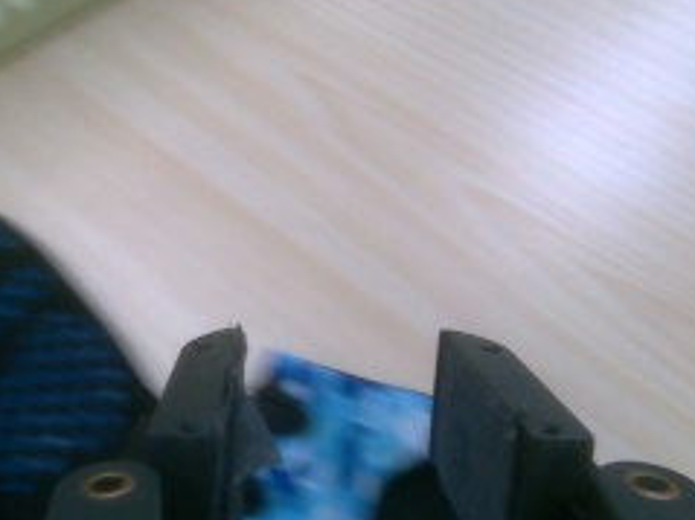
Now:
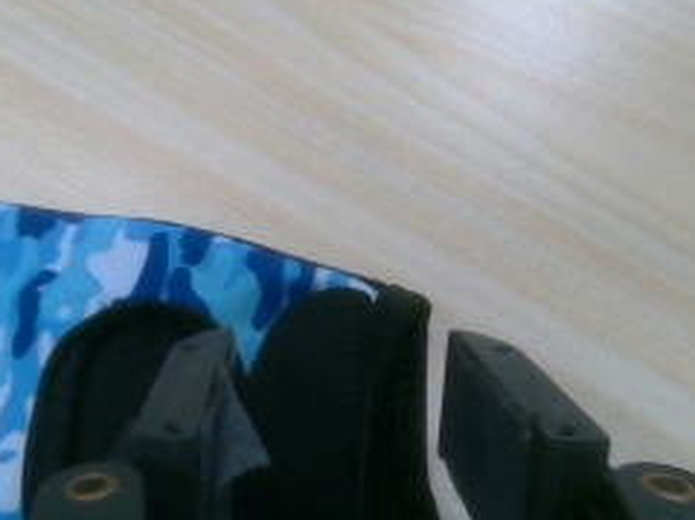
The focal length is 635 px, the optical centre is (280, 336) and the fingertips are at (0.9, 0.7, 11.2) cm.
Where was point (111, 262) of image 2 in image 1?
[413, 430]
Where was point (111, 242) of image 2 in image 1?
[412, 413]
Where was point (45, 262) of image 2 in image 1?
[358, 418]
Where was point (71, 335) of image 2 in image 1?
[390, 483]
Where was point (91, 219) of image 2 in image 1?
[394, 392]
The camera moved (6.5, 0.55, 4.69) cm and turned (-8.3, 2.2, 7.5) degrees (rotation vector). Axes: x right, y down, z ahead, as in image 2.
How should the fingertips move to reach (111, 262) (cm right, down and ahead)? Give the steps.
In image 1: (413, 430)
Lens distortion: small
Corrected for the turn = (413, 430) rotated by (8.3, -2.2, -7.5) degrees = (392, 321)
Disparity in x = 392 - 111 = 281 px
Pixels from centre = 392 - 280 = 112 px
Depth = (focal length * move right - pixels from centre * move ahead) / disparity = (635 * 6.5 - 112 * 4.69) / 281 = (4127.5 - 525.28) / 281 = 3602.22 / 281 = 12.8 cm
Right of the camera = (x - centre x) * depth / focal length = (111 - 280) * 12.8 / 635 = -3.4 cm
Down from the camera = (y - centre y) * depth / focal length = (262 - 336) * 12.8 / 635 = -1.5 cm
From the fingertips = (right, down, depth) - fingertips = (-3.4, -1.5, 12.8) - (0.9, 0.7, 11.2) = (-4.3, -2.2, 1.6) cm
Between the fingers? no
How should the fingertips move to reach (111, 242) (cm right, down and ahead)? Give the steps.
In image 1: (412, 413)
Lens distortion: small
Corrected for the turn = (412, 413) rotated by (8.3, -2.2, -7.5) degrees = (389, 305)
Disparity in x = 389 - 111 = 278 px
Pixels from centre = 389 - 280 = 109 px
Depth = (focal length * move right - pixels from centre * move ahead) / disparity = (635 * 6.5 - 109 * 4.69) / 278 = (4127.5 - 511.21) / 278 = 3616.29 / 278 = 13.0 cm
Right of the camera = (x - centre x) * depth / focal length = (111 - 280) * 13.0 / 635 = -3.5 cm
Down from the camera = (y - centre y) * depth / focal length = (242 - 336) * 13.0 / 635 = -1.9 cm
From the fingertips = (right, down, depth) - fingertips = (-3.5, -1.9, 13.0) - (0.9, 0.7, 11.2) = (-4.4, -2.6, 1.8) cm
Between the fingers? no
